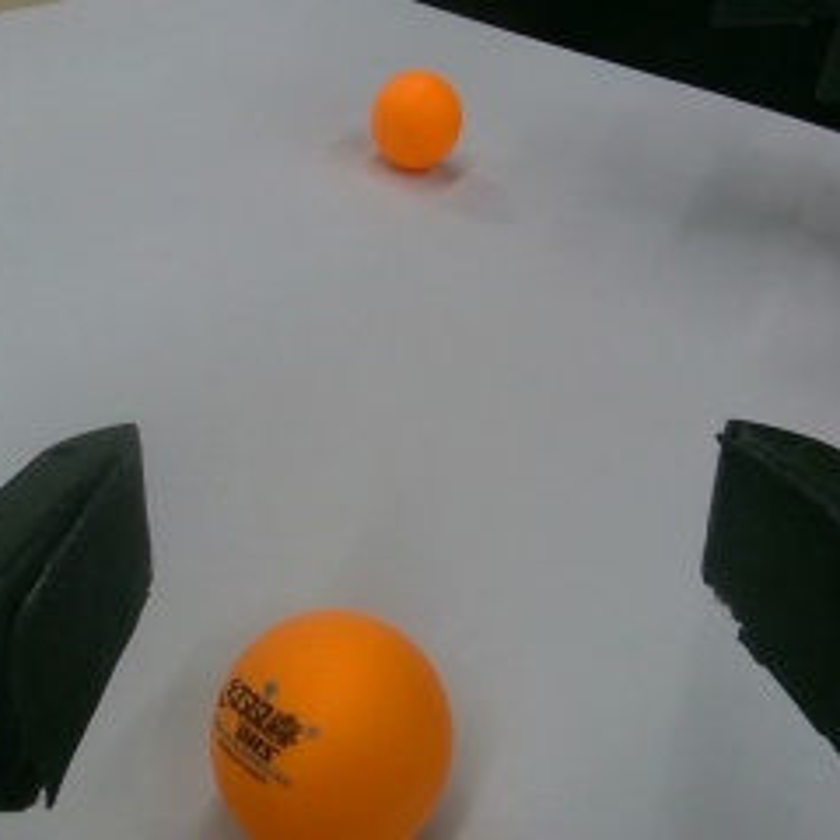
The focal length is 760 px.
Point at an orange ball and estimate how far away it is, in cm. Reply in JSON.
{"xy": [330, 733], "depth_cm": 10.9}
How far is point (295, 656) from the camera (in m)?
0.118
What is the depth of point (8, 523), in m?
0.071
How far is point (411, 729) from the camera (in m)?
0.115
